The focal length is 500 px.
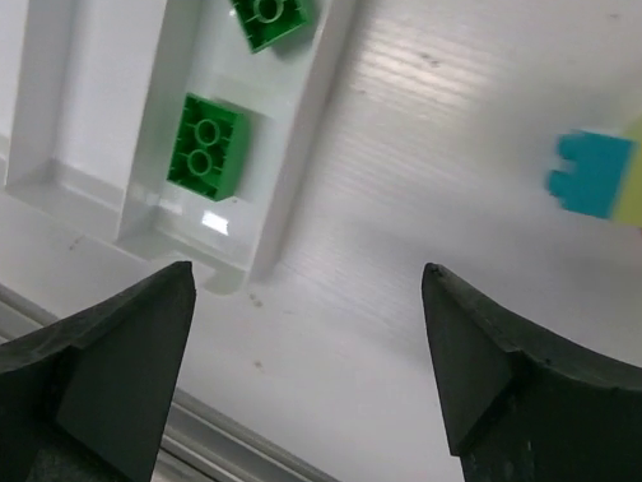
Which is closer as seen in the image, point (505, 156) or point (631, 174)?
point (631, 174)

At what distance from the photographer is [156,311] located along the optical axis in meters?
0.119

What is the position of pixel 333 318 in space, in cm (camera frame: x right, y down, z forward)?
(0.7, 4.2, 27.7)

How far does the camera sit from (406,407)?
0.907ft

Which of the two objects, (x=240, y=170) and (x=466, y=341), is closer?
(x=466, y=341)

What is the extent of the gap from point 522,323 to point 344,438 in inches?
8.67

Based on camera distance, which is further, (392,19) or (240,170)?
(240,170)

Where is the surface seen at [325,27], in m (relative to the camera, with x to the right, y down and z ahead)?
(0.002, -0.093, 0.212)

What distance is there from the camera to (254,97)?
256 mm

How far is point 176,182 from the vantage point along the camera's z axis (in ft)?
0.841

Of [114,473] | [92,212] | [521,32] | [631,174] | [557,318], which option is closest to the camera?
[114,473]

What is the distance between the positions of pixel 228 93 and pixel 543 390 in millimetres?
229

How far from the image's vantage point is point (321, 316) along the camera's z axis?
27.9 cm

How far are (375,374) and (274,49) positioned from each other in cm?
18.0

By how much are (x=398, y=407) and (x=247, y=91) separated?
7.41 inches

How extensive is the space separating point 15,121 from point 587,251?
303 mm

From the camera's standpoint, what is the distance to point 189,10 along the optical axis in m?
0.244

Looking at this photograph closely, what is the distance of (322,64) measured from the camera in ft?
0.747

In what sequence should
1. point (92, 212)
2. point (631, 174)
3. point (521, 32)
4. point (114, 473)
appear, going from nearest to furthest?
point (114, 473) → point (631, 174) → point (521, 32) → point (92, 212)

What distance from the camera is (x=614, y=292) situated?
0.227 meters

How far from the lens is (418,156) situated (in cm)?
24.0

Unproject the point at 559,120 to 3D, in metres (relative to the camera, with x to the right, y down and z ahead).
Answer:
(0.105, -0.053, 0.216)

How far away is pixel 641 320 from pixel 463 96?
13.1 cm
